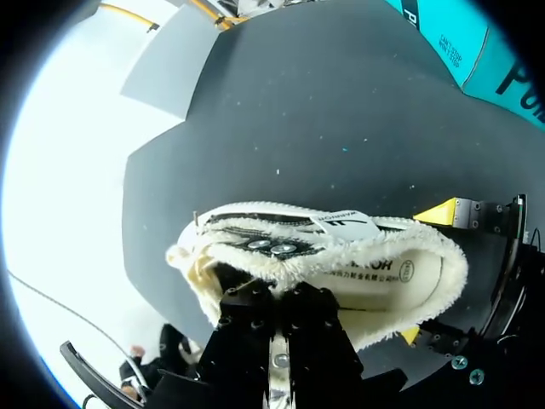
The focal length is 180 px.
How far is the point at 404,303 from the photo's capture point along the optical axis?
0.322ft

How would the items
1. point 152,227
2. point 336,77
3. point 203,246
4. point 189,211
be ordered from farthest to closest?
point 152,227 > point 189,211 > point 336,77 > point 203,246

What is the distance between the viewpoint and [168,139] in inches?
11.19

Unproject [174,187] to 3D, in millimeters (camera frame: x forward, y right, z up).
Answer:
(259, -168, 37)

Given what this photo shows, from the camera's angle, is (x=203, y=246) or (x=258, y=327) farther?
(x=203, y=246)

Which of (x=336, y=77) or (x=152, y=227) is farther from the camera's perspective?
(x=152, y=227)

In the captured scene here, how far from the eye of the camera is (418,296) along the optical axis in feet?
0.307

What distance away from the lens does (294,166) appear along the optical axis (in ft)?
0.561

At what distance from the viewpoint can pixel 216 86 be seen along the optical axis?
23.3 centimetres

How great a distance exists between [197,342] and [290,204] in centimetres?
29.9

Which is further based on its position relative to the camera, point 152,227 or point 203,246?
point 152,227

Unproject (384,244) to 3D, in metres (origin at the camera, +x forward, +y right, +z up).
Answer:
(0.076, 0.052, -0.017)

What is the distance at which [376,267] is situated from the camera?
114 mm

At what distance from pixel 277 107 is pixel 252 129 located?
38 mm

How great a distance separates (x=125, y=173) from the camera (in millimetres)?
415

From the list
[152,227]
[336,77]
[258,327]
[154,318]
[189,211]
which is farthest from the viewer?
[154,318]

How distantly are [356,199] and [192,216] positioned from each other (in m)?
0.209

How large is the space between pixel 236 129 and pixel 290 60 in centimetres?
12.1

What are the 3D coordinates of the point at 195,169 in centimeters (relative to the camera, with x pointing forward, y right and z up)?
(23.6, -11.8, 5.8)

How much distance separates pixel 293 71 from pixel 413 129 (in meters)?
0.154

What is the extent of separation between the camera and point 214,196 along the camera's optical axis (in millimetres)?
215

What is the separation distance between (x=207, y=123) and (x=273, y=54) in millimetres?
144

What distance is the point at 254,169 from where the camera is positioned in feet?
0.626
